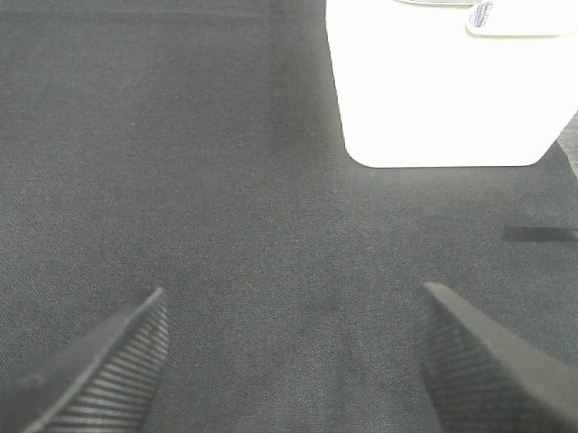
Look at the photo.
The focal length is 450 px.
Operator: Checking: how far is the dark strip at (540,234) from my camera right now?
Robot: 42.8cm
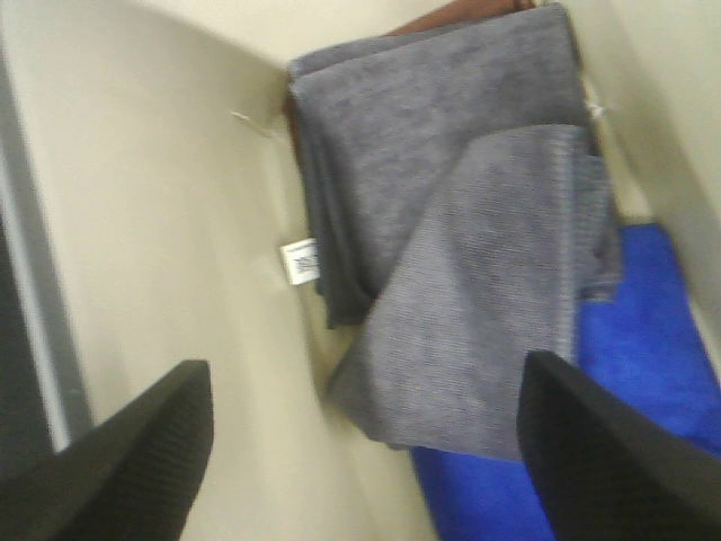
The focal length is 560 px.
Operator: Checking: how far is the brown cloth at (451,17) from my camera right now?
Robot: 35.5cm
